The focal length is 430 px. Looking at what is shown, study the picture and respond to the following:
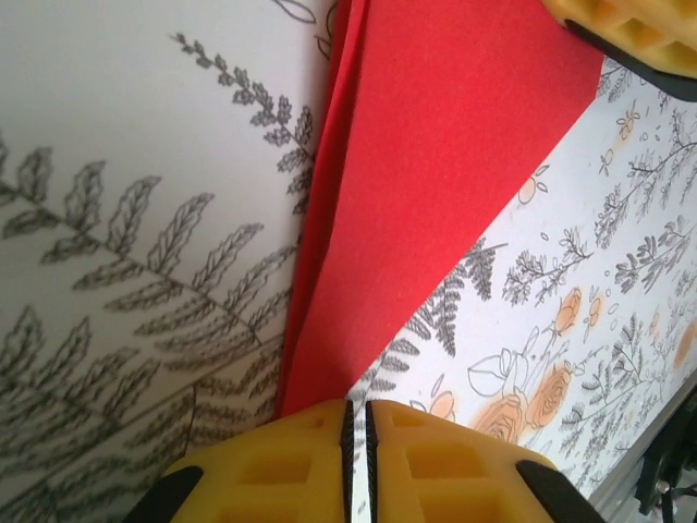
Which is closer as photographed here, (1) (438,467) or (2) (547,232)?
(1) (438,467)

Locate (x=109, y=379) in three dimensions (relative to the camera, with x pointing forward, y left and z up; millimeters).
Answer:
(62, 36, -17)

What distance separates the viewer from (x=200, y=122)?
61mm

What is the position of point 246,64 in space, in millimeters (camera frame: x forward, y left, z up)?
(63, 16, 29)

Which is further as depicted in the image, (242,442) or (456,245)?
(456,245)

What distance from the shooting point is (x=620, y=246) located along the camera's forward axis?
178mm

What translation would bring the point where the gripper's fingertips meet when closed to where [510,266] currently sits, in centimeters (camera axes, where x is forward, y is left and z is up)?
(3.2, -4.5, 3.3)

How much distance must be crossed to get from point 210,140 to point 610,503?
1.234 feet

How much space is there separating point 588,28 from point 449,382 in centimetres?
9.7

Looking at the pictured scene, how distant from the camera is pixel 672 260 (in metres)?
0.23

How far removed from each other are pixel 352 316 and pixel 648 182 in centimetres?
16.2

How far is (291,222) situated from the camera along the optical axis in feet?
0.24

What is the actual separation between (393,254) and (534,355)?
3.57 inches

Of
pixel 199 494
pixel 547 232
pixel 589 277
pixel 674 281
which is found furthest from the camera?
pixel 674 281

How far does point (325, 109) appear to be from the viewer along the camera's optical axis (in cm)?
7.3

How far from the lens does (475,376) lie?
5.11 inches

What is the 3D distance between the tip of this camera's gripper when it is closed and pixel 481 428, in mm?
67

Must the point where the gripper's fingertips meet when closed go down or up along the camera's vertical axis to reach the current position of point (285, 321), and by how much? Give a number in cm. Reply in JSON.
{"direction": "up", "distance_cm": 2.3}

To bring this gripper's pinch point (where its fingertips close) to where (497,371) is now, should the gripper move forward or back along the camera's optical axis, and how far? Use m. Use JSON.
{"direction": "forward", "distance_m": 0.044}

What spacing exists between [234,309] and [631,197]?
0.558 ft

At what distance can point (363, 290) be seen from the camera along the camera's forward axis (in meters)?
0.09

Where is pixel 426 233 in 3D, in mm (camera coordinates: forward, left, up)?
(96, -17, 6)

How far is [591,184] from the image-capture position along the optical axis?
0.479 ft

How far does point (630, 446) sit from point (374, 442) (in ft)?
1.01

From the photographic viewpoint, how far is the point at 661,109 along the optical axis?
0.17 metres

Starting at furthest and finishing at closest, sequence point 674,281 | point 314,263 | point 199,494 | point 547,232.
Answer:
point 674,281 > point 547,232 > point 314,263 > point 199,494

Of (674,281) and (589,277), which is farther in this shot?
(674,281)
